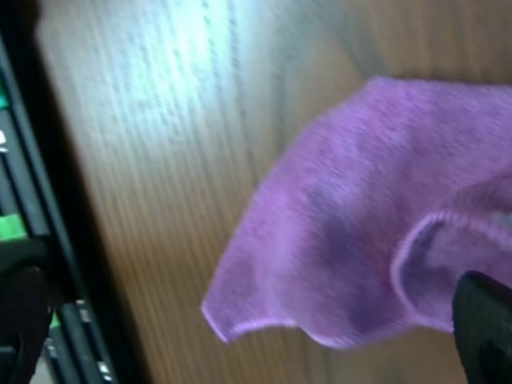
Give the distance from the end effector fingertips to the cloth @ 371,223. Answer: about 4.6 in
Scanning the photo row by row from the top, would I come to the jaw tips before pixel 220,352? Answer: yes
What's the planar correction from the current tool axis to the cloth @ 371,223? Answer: right 2.3 in / down 1.6 in
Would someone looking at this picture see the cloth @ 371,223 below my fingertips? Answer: no
